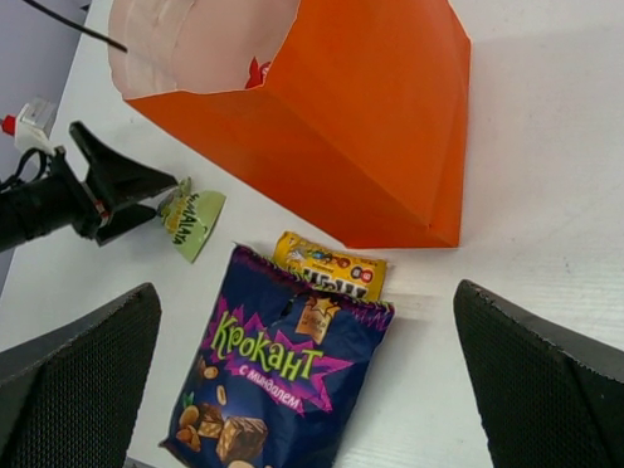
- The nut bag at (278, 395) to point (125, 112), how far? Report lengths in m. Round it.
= 0.52
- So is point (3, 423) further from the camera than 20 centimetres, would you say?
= Nope.
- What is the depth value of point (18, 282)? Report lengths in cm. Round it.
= 76
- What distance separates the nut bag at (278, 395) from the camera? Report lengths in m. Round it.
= 0.42
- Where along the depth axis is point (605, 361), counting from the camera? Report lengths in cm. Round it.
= 9
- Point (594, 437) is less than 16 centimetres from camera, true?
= Yep.
